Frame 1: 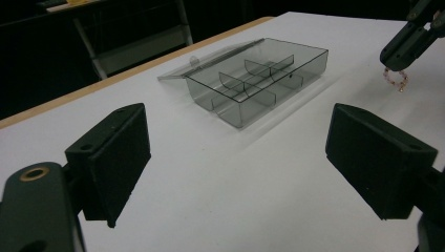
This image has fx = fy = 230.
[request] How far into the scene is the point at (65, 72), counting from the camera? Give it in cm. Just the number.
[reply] 148.2
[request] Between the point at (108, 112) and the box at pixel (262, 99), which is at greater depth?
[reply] point at (108, 112)
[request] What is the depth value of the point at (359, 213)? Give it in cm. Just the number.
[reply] 18.7
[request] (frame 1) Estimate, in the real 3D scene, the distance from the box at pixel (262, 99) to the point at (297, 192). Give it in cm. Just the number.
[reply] 12.6
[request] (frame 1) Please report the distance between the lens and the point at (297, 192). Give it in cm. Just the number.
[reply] 21.1
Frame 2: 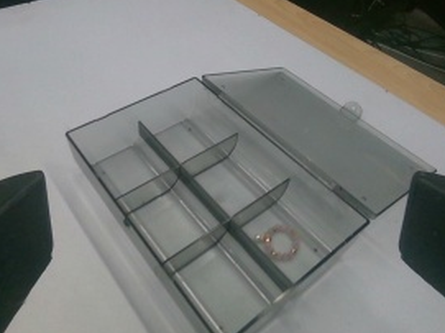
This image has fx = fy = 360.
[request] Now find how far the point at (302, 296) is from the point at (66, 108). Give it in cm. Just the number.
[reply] 26.4
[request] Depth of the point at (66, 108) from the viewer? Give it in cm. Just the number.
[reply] 33.3
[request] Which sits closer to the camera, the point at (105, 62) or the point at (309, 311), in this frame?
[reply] point at (309, 311)
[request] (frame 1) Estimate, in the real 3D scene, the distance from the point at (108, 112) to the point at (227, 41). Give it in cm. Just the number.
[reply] 34.6
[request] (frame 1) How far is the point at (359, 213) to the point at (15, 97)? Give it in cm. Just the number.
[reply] 188.5
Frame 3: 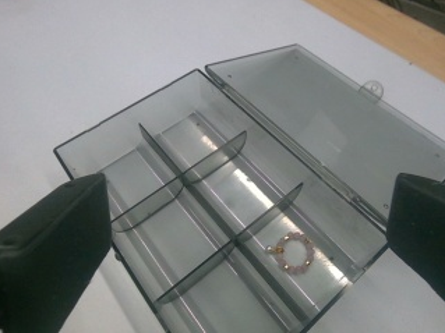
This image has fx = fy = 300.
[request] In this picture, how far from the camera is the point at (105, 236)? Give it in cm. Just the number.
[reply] 8.4
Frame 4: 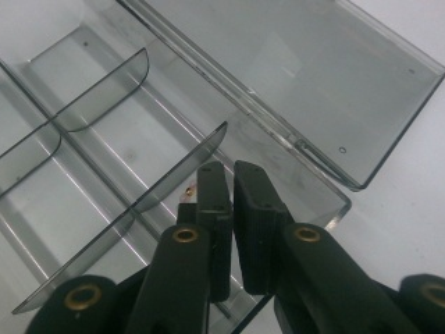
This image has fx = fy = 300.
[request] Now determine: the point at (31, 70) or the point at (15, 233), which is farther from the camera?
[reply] point at (31, 70)
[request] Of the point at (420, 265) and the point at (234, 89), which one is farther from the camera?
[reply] point at (420, 265)
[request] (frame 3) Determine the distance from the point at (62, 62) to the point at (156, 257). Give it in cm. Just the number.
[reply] 24.0
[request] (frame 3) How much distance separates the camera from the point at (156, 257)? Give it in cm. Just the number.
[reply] 20.6
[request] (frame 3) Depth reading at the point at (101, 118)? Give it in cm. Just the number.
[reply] 27.4
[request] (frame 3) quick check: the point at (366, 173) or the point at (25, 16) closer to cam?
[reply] point at (366, 173)
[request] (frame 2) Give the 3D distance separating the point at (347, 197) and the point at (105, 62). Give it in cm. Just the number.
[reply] 29.1
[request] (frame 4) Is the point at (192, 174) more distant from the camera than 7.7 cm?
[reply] Yep.
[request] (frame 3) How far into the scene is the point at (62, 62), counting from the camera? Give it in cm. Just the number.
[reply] 31.6
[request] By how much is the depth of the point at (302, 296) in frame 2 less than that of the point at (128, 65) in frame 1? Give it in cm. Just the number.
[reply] 134.3
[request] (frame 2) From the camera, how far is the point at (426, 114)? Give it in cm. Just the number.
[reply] 39.7
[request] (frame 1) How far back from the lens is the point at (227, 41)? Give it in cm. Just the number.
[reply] 58.3
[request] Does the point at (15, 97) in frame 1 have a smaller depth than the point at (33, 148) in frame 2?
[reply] Nope.
